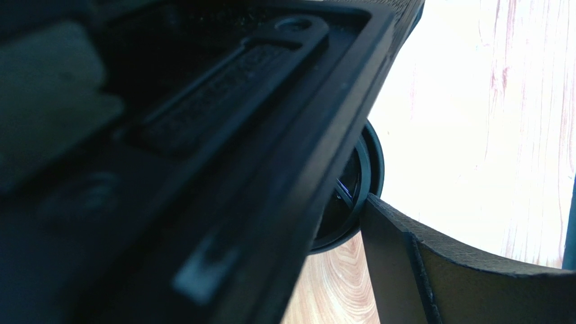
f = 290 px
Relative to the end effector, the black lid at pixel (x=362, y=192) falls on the right.
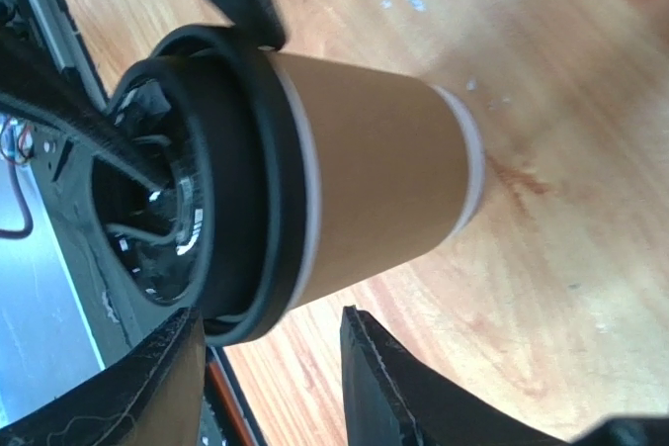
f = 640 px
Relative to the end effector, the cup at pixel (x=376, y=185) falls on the right.
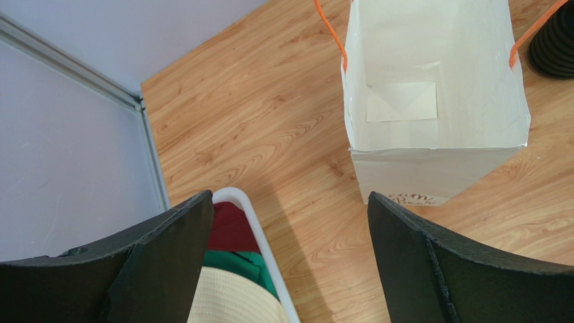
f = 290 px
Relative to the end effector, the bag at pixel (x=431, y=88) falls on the right.
